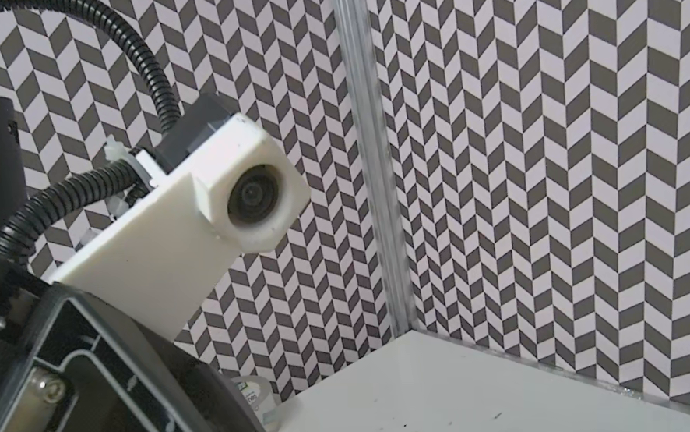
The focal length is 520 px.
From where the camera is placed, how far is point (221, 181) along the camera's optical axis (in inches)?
6.27

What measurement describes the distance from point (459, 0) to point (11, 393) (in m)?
0.623

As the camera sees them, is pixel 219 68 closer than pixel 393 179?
Yes

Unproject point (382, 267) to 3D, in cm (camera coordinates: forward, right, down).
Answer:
(85.6, 6.0, 8.2)

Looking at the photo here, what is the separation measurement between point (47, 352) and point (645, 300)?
574 mm

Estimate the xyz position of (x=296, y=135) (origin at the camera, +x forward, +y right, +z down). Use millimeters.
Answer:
(761, -69, -100)

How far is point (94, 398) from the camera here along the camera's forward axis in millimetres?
133

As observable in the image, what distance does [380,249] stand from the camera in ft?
2.784

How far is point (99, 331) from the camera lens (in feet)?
0.420

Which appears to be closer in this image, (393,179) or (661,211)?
(661,211)

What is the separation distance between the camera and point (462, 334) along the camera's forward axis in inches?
30.77

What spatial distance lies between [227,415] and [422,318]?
2.365ft

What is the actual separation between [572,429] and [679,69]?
1.012ft

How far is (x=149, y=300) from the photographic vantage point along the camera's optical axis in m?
0.166

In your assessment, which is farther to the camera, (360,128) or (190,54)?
(360,128)

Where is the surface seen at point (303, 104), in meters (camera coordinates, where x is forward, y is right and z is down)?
(0.766, -0.060, -0.138)

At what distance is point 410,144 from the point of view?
0.771m

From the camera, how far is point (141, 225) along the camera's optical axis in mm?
158

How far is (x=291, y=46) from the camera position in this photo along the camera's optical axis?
752mm

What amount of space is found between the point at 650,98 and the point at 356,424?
1.351 ft

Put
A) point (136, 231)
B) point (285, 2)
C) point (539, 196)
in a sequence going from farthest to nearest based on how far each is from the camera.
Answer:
point (285, 2)
point (539, 196)
point (136, 231)

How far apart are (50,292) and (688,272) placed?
1.814ft

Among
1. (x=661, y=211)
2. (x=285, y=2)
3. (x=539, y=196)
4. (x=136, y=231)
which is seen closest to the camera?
(x=136, y=231)
